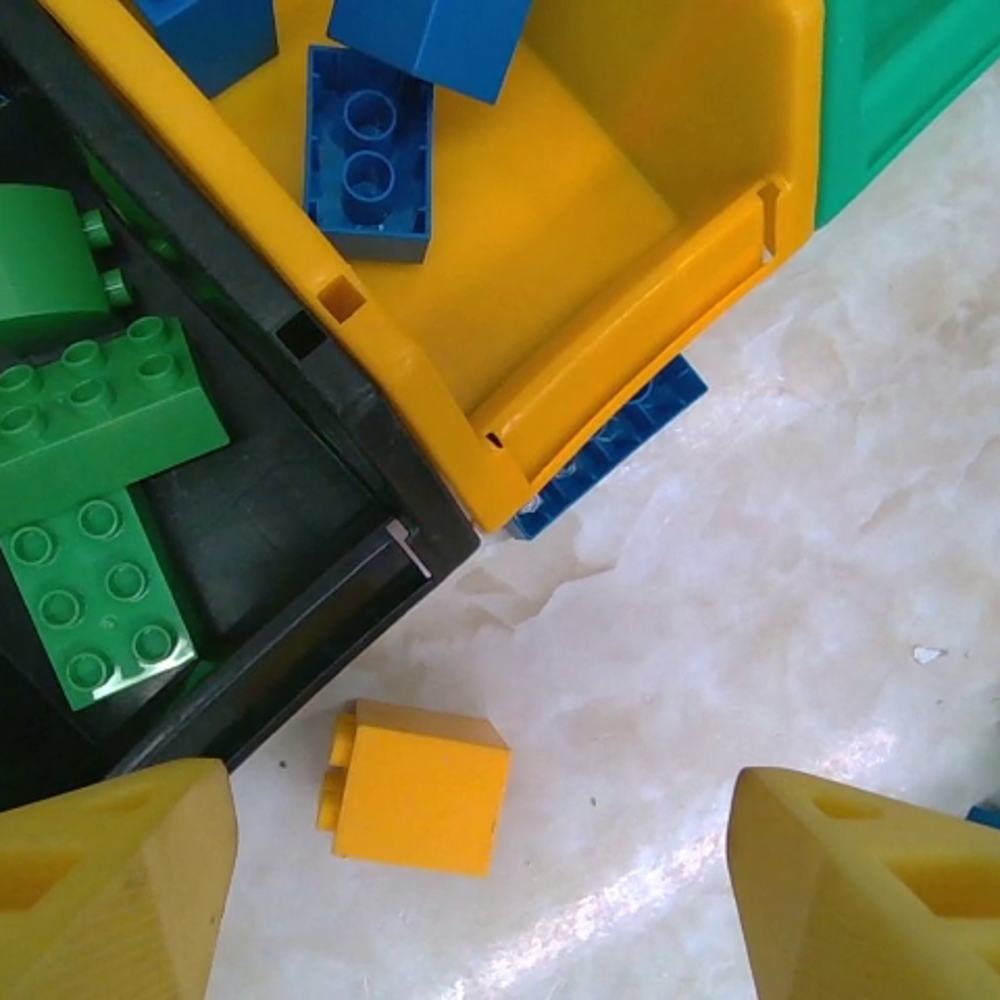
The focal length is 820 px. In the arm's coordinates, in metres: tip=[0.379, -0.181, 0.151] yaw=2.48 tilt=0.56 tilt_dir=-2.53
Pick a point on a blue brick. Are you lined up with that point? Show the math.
Blue brick: pixel (611, 442)
Going straight down, the gripper lands at: (390, 665)
Error right in the image ≈ 0.057 m
Error up in the image ≈ 0.061 m
Image right, in the arm's axes = (cos(yaw), sin(yaw)) = (cos(2.48), sin(2.48)) = (-0.789, 0.614)
Image up, in the arm's axes = (-sin(yaw), cos(yaw)) = (-0.614, -0.789)
Move = error right · image right + error up · image up = 0.057 · (-0.789, 0.614) + 0.061 · (-0.614, -0.789) = (-0.082, -0.013) m
Goal = tip + move = (0.379, -0.181) + (-0.082, -0.013) = (0.297, -0.194) m
Distance to move = √((-0.082)² + (-0.013)²) = 0.083 m
Lined up (within 0.02 m)? 0.083 ≥ 0.02, so no
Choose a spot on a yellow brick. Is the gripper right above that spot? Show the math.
Yellow brick: pixel (421, 784)
Going straight down, the gripper lands at: (390, 665)
Error right in the image ≈ 0.005 m
Error up in the image ≈ -0.025 m
Image right, in the arm's axes = (cos(yaw), sin(yaw)) = (cos(2.48), sin(2.48)) = (-0.789, 0.614)
Image up, in the arm's axes = (-sin(yaw), cos(yaw)) = (-0.614, -0.789)
Move = error right · image right + error up · image up = 0.005 · (-0.789, 0.614) + (-0.025) · (-0.614, -0.789) = (0.011, 0.023) m
Goal = tip + move = (0.379, -0.181) + (0.011, 0.023) = (0.390, -0.158) m
Distance to move = √(0.011² + 0.023²) = 0.025 m
Lined up (within 0.02 m)? 0.025 ≥ 0.02, so no
